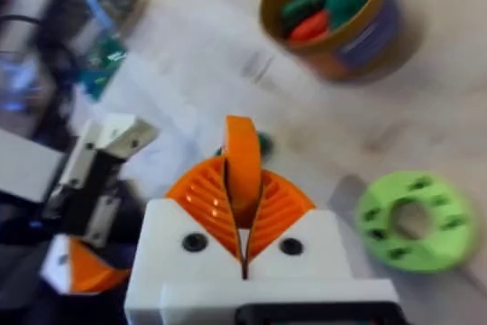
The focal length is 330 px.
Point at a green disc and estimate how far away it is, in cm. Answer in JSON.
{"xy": [429, 254], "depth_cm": 26.5}
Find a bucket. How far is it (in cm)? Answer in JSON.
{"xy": [345, 54], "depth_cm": 32.4}
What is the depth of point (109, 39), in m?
0.91
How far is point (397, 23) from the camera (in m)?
0.33
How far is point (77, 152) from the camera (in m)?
0.34
